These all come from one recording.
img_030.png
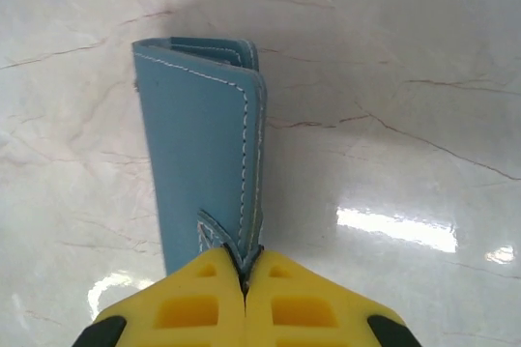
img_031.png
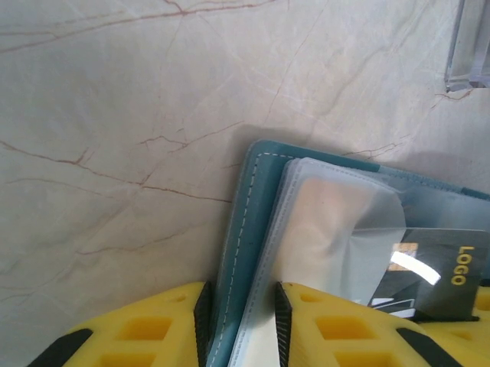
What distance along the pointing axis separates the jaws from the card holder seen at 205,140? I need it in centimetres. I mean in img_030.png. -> Roughly 1.8 cm
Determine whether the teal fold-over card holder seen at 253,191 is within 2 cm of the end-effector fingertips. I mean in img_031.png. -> No
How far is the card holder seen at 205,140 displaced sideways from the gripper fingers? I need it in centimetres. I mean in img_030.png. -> Left by 1.0 cm
